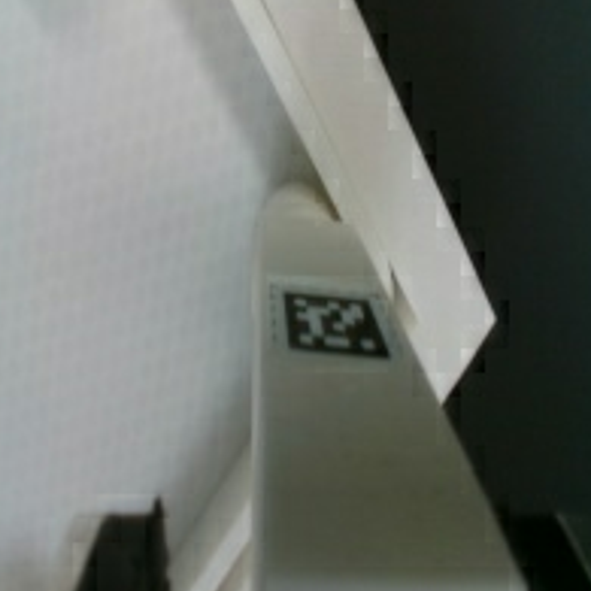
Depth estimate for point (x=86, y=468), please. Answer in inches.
7.3 inches.
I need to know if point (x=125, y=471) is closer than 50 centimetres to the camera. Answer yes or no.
Yes.
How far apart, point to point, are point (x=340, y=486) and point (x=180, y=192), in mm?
121 millimetres.
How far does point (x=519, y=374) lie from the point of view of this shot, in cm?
20.3 centimetres.
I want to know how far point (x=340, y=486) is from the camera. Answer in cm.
6.7 centimetres.
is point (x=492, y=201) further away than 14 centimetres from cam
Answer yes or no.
Yes.
